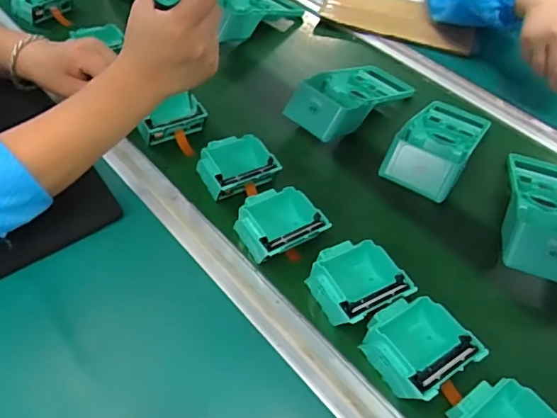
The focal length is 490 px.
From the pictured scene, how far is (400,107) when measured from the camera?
687 mm

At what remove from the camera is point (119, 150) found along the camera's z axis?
557 mm

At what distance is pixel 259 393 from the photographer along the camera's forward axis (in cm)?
40.4

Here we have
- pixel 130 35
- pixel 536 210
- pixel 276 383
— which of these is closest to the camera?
pixel 276 383

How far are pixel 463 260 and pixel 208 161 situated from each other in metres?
0.292

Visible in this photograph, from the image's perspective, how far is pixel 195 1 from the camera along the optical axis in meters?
0.419

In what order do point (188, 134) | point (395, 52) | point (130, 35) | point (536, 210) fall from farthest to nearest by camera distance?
point (395, 52)
point (188, 134)
point (536, 210)
point (130, 35)

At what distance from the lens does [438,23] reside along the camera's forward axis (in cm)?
78.6

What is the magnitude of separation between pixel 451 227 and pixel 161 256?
31.7 cm

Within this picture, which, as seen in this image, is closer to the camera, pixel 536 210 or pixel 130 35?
pixel 130 35

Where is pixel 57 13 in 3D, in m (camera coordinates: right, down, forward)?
(-0.347, -0.307, 0.765)

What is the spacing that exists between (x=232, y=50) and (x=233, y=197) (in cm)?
31.8

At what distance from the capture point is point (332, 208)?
1.776ft

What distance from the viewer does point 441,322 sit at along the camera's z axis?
439 millimetres

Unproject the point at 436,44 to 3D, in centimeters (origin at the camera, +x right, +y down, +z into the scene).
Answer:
(24.9, -25.8, 76.8)

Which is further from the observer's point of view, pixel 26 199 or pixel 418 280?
pixel 418 280

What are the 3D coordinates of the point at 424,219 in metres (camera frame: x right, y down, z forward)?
(0.166, 0.012, 0.552)

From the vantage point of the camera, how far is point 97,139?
0.467m

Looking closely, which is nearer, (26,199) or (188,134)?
(26,199)

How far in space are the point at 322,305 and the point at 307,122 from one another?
237 millimetres

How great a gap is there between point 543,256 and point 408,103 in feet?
1.001

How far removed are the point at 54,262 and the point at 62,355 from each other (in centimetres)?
9.6

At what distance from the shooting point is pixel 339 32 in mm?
792
